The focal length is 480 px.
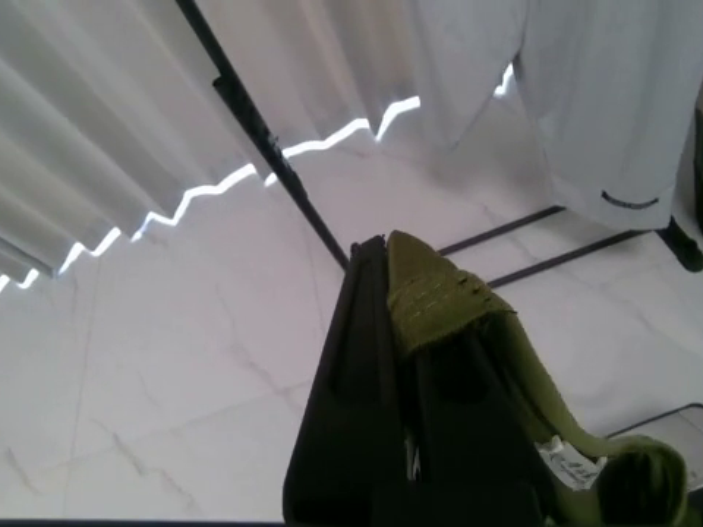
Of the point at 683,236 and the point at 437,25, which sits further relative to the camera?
the point at 683,236

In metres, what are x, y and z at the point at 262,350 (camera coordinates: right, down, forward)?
(-0.240, 0.238, 1.284)

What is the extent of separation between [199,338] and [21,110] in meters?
0.811

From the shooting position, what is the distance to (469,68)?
80.5 centimetres

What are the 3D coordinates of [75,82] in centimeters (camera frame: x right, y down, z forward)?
(-75.9, -49.9, 128.7)

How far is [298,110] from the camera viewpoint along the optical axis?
5.047 feet

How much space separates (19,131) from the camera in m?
1.343

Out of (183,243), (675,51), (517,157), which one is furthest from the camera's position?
(183,243)

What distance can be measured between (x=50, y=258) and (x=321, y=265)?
1.071 m

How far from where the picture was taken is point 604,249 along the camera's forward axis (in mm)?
1134

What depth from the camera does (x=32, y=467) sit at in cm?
131.3

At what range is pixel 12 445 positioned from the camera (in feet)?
4.512

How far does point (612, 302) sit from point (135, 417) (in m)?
1.255

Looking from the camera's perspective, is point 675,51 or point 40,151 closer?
point 675,51

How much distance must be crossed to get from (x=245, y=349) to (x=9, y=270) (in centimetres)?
107.0

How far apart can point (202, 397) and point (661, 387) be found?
1.077m

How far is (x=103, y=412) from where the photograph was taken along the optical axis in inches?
52.78

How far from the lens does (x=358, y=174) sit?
1517mm

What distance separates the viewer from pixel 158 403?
129.7 centimetres

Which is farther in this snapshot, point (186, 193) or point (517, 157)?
point (186, 193)

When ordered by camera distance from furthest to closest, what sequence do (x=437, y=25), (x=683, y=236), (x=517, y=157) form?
(x=517, y=157), (x=683, y=236), (x=437, y=25)

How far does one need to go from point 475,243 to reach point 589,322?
0.337 m

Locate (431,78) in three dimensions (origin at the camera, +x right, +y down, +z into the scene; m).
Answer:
(0.147, -0.339, 0.867)
